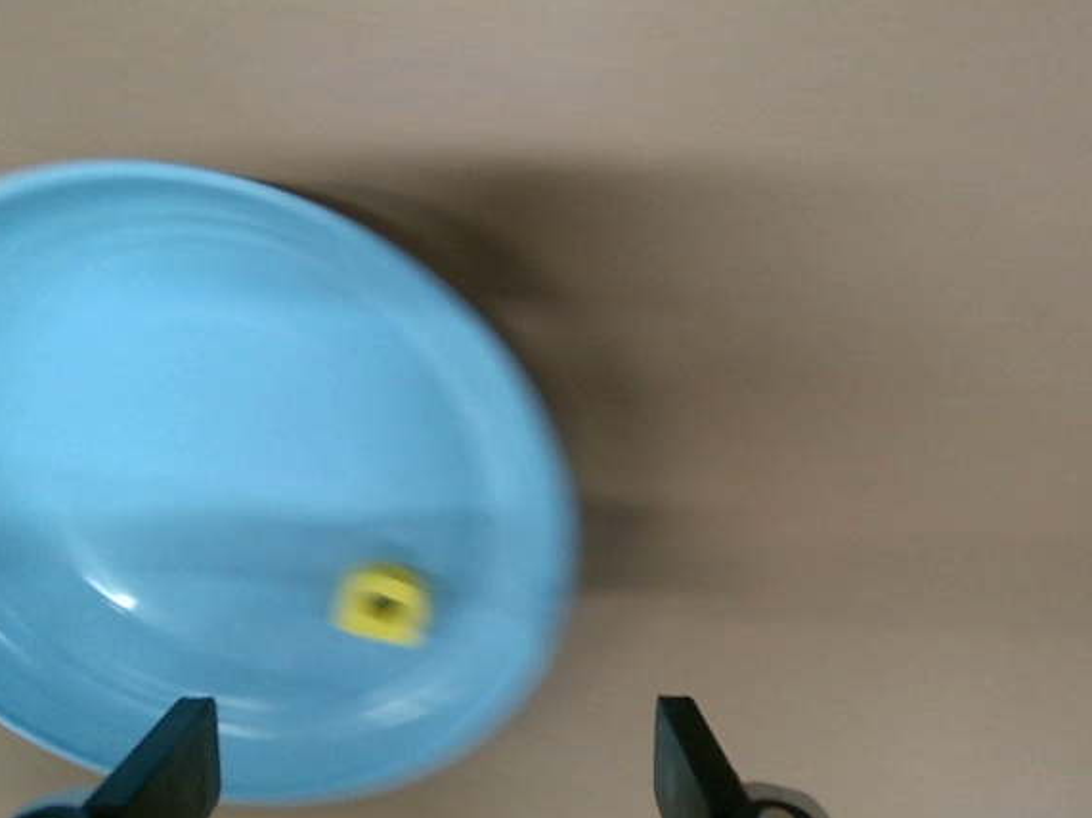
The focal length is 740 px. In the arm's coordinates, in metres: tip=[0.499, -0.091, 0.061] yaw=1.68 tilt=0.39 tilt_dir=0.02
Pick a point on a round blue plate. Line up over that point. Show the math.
Round blue plate: pixel (96, 446)
Where the gripper would land: (457, 552)
Error right in the picture ≈ -0.103 m
Error up in the picture ≈ 0.032 m
Picture right, in the arm's axes = (cos(yaw), sin(yaw)) = (cos(1.68), sin(1.68)) = (-0.109, 0.994)
Picture up, in the arm's axes = (-sin(yaw), cos(yaw)) = (-0.994, -0.109)
Move = error right × picture right + error up × picture up = -0.103 × (-0.109, 0.994) + 0.032 × (-0.994, -0.109) = (-0.021, -0.106) m
Target = tip + move = (0.499, -0.091) + (-0.021, -0.106) = (0.478, -0.197) m
Distance to move = √((-0.021)² + (-0.106)²) = 0.108 m
Lined up already (within 0.02 m)? 0.108 ≥ 0.02, so no
